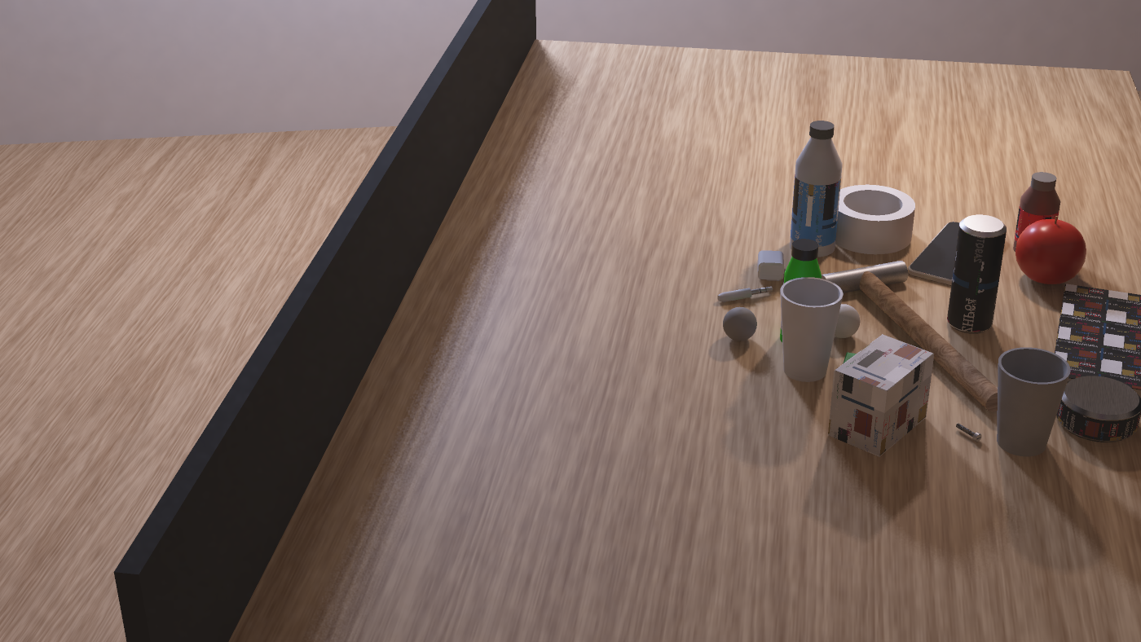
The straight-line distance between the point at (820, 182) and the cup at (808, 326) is 0.31 m.
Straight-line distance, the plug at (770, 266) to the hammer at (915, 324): 0.21 m.
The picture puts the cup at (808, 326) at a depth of 1.76 m.
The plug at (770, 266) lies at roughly 2.00 m from the camera.
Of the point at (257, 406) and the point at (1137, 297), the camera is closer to the point at (257, 406).
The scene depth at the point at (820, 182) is 2.01 m.
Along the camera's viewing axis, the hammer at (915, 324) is 1.87 m out.
